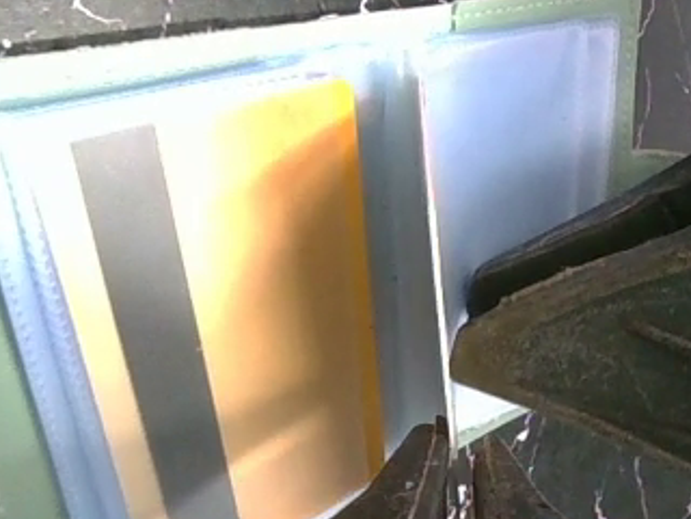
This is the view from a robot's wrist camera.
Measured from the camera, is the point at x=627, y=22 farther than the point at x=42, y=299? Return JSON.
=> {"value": true}
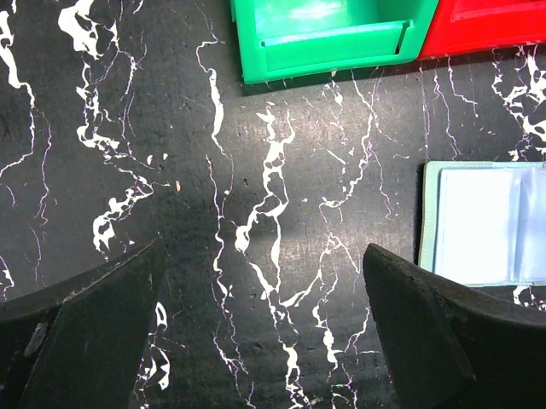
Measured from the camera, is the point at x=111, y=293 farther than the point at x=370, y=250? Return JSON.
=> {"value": false}
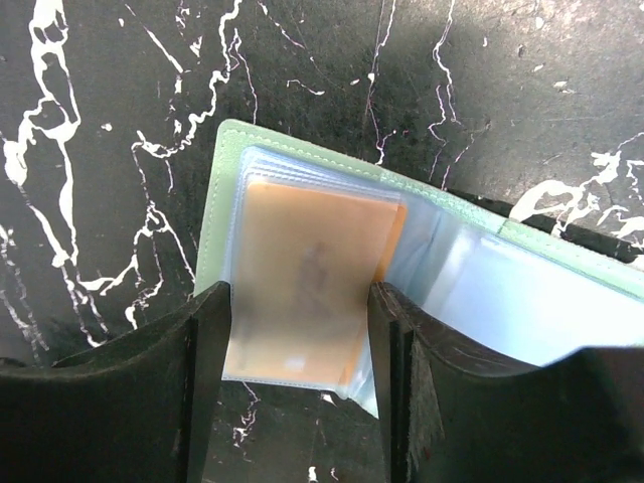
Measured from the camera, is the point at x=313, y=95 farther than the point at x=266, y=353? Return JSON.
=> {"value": false}
